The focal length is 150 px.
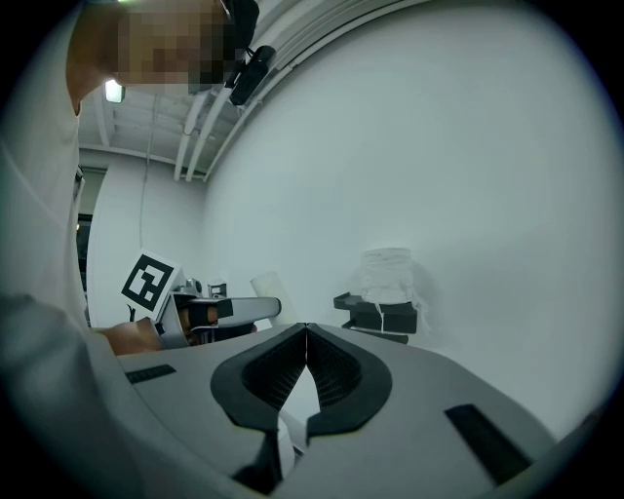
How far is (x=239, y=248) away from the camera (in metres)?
0.83

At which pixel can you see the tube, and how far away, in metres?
(269, 286), 0.192 metres

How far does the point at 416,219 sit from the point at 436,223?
0.137 ft

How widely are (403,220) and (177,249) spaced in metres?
2.33

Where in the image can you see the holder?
[374,317]

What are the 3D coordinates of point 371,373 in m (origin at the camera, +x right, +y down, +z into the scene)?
(0.024, 0.051, 0.047)

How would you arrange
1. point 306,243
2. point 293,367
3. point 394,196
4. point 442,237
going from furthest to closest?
point 306,243 > point 394,196 > point 442,237 > point 293,367

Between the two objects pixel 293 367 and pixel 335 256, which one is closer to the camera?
pixel 293 367

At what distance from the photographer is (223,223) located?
1071 mm

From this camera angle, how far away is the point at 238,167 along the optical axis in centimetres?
100.0

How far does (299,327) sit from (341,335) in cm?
3.0

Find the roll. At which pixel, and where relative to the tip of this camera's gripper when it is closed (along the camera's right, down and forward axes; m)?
[389, 278], offset (0.139, -0.003, 0.126)

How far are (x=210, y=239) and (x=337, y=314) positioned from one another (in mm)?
1531

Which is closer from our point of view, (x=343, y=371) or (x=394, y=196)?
(x=343, y=371)

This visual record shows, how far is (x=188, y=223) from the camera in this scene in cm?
168.0

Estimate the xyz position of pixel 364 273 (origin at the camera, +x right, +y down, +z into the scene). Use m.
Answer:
(0.101, 0.047, 0.274)

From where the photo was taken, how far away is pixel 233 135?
120.8 cm

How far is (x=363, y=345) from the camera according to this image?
0.07 meters

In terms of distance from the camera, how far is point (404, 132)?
28.1cm

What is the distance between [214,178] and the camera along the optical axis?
1577mm
